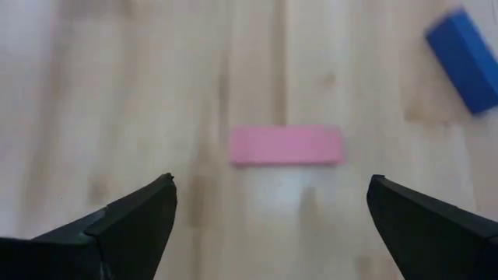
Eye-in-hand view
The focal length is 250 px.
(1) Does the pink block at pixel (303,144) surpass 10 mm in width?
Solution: Yes.
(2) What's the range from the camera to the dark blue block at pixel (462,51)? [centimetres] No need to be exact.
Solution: Roughly 18 cm.
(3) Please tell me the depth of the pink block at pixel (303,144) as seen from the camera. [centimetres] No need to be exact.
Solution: Roughly 16 cm.
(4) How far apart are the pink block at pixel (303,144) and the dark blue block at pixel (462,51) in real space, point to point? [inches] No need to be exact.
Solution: Roughly 5 in.
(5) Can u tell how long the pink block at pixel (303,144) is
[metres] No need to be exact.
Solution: Roughly 0.07 m.
